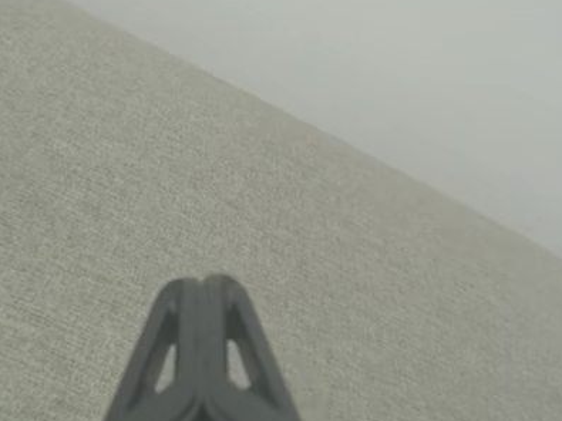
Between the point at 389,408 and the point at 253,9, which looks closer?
the point at 389,408

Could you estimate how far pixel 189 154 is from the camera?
1.193ft

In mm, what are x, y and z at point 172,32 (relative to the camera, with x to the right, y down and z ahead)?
(-101, -166, 657)

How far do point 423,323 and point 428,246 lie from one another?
8.1 centimetres

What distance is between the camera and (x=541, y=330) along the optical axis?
40.6 centimetres

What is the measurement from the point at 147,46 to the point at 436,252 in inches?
8.84

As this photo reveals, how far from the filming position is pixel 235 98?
45.3cm

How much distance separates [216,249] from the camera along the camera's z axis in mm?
308

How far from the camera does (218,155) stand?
377mm

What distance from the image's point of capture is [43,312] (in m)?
0.234

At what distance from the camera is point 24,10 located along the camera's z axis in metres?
0.412

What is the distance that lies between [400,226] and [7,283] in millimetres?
247

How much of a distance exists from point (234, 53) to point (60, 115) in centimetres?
35.2

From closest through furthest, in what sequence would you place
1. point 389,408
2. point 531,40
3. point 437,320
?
point 389,408 → point 437,320 → point 531,40

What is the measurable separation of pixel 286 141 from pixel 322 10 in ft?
0.807

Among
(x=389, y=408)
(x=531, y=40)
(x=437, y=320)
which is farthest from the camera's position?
(x=531, y=40)

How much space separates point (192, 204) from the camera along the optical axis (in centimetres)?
32.7

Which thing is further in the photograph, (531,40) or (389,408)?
(531,40)

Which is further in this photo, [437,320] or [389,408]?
[437,320]

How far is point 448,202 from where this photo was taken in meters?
0.493

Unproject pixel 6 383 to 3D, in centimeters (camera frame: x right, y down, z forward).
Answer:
(-8.5, 5.4, 20.8)

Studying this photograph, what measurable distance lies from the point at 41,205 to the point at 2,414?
0.098 metres

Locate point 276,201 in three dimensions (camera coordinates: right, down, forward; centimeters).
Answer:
(-0.2, -0.4, 37.0)
